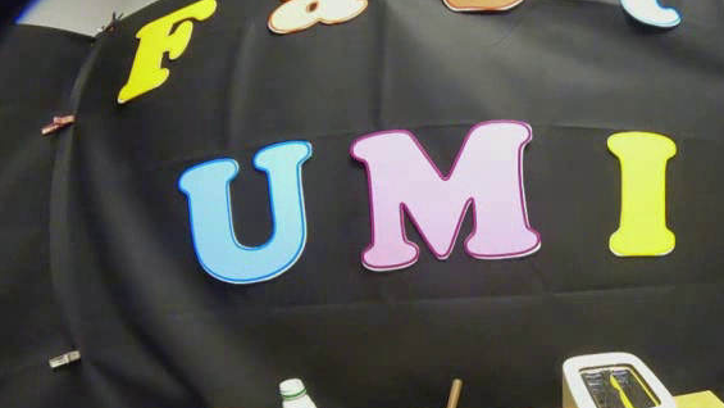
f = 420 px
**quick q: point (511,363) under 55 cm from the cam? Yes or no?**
no

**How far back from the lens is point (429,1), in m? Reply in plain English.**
Point (429,1) appears at a camera distance of 0.880 m.

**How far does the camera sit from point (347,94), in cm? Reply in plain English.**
From the lens, point (347,94) is about 89.9 cm away.

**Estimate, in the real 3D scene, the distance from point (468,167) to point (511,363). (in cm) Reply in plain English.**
Measured in 3D, the distance from point (468,167) to point (511,363) is 49.1 cm.

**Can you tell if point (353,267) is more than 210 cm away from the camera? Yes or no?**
no

